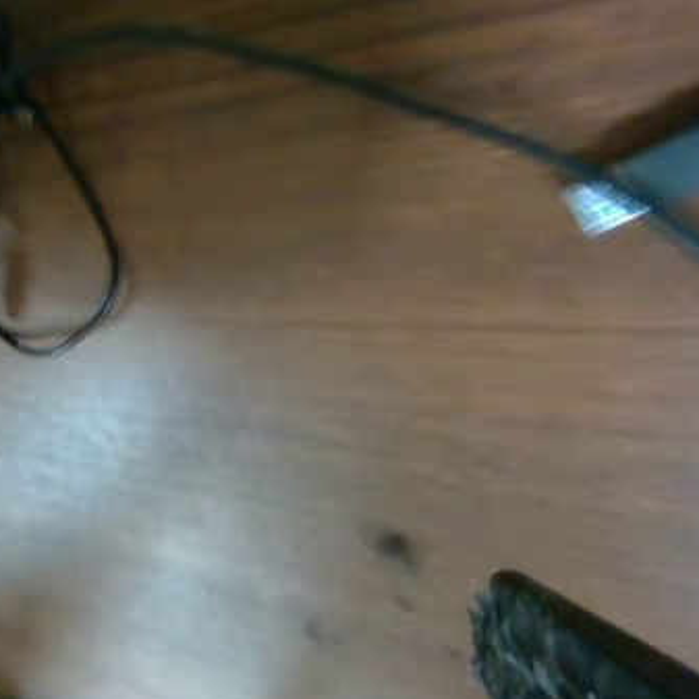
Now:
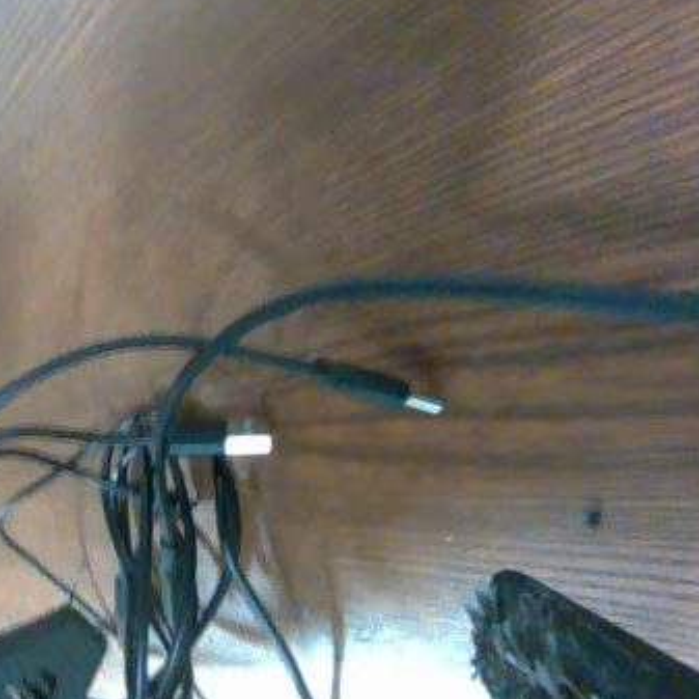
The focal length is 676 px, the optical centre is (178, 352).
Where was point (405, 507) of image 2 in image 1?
[36, 174]
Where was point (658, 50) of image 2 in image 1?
out of view
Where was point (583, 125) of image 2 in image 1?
out of view
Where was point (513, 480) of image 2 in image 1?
[87, 144]
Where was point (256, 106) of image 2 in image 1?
out of view
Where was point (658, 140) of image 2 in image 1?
out of view
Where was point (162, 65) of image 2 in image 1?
out of view
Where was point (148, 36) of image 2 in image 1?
out of view
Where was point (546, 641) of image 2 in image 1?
on the gripper
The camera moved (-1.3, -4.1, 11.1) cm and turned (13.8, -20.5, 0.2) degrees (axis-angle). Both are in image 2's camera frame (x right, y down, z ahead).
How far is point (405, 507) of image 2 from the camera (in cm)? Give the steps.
Match in image 1: (36, 174)
Lens distortion: small
Corrected for the turn = (36, 174) rotated by (-13.8, 20.5, -0.2) degrees = (282, 343)
Parallax in y = 343 − 507 = -164 px
Pixels from centre = 343 − 352 = -9 px
Depth = (focal length × move down − pixels from centre × move ahead) / parallax = (676 × (-4.1) − (-9) × 11.1) / (-164) = (-2771.6 − (-99.9)) / (-164) = -2671.7 / (-164) = 16.3 cm
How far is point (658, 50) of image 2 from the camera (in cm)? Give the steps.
Match in image 1: out of view, so can't triangulate
Estimated depth ≈ 10.8 cm
